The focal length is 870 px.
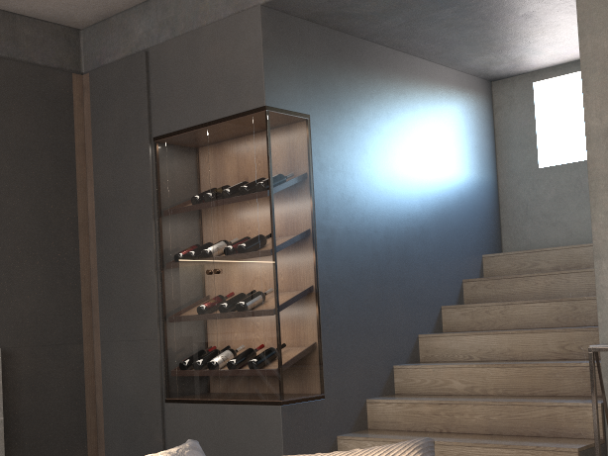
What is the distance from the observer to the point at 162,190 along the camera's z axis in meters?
5.46

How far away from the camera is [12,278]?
18.1 feet

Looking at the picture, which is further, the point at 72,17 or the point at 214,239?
the point at 72,17

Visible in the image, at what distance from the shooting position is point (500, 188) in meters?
6.55

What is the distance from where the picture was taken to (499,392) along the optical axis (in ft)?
16.0

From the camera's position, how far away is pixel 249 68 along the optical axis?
16.2 feet

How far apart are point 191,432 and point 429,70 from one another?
2.88 m

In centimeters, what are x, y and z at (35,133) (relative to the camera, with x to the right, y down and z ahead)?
(-169, -59, 575)

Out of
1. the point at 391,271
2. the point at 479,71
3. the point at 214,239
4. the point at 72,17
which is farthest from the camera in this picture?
the point at 479,71

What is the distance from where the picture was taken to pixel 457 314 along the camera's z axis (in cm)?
574

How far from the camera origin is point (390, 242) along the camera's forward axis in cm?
551

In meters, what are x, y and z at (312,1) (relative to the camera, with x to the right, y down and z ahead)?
(0.05, -1.24, 4.88)

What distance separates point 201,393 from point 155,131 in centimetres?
163

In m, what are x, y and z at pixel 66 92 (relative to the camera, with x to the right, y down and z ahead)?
(-1.54, -0.88, 5.95)

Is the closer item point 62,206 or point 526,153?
point 62,206

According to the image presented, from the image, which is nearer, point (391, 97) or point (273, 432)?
point (273, 432)

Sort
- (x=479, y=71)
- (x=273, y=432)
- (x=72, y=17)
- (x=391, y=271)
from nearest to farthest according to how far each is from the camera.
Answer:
(x=273, y=432), (x=391, y=271), (x=72, y=17), (x=479, y=71)

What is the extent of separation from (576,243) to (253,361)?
2.62 meters

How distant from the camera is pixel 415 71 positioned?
5.92 metres

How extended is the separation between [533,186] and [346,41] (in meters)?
1.90

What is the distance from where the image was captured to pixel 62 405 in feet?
18.5

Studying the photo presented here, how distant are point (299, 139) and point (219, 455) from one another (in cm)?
186

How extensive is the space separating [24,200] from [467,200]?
2963mm
